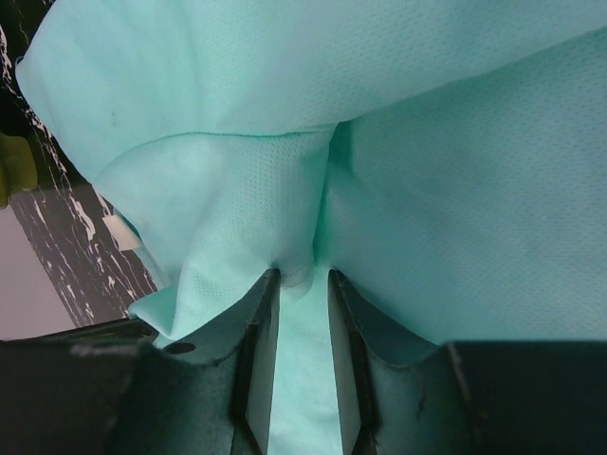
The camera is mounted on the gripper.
- Find which of the white tag and the teal fabric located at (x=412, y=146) is closer to the robot's fingertips.
- closer: the teal fabric
